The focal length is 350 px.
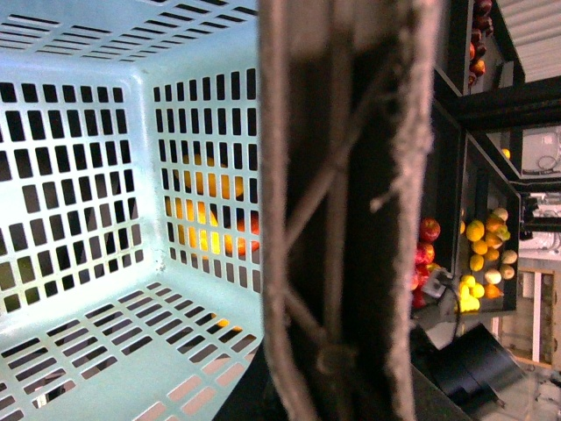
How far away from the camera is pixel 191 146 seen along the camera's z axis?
0.996 ft

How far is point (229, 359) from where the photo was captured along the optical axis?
0.852ft

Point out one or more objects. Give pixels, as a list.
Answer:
- basket handle (210, 95)

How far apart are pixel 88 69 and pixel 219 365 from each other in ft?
0.828

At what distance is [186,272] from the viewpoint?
35.0 cm

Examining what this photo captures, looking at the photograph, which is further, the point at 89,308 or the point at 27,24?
the point at 89,308

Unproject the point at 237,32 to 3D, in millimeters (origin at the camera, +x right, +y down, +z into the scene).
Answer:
(-28, -122, 233)

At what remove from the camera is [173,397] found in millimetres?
230

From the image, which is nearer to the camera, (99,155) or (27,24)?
(27,24)

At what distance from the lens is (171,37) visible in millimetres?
228

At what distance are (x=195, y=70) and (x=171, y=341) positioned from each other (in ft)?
0.714

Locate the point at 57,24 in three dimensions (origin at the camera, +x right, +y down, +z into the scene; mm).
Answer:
(-119, -102, 186)

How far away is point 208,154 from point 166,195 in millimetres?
73

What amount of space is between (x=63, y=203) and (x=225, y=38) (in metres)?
0.170

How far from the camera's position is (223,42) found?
24.9cm

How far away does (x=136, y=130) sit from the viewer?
1.053ft

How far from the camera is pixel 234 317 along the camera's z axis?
0.306m
